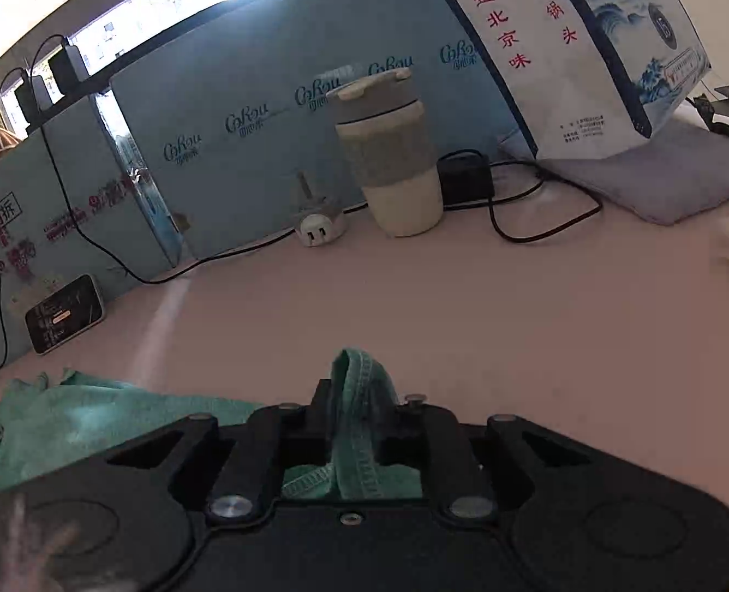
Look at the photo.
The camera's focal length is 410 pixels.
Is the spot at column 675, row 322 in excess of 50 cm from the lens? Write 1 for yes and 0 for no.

0

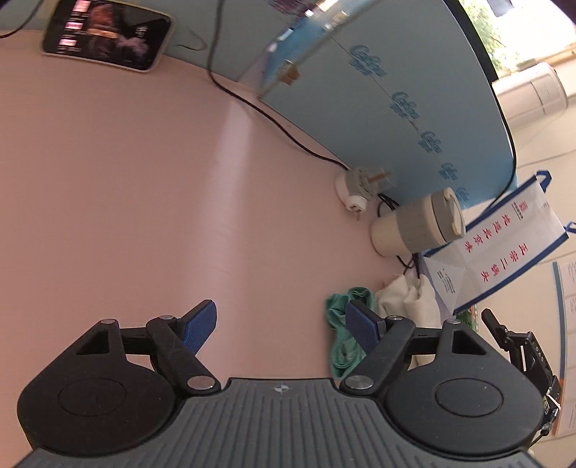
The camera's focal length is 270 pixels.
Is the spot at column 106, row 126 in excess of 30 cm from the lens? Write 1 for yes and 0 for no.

0

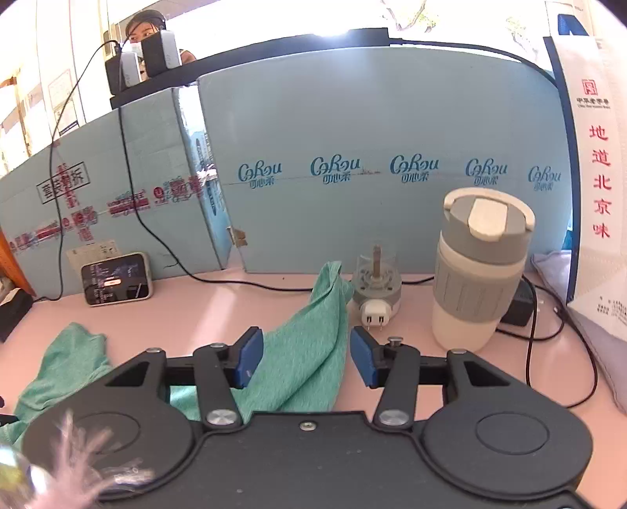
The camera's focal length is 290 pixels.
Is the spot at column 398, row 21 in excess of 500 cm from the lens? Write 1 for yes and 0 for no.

0

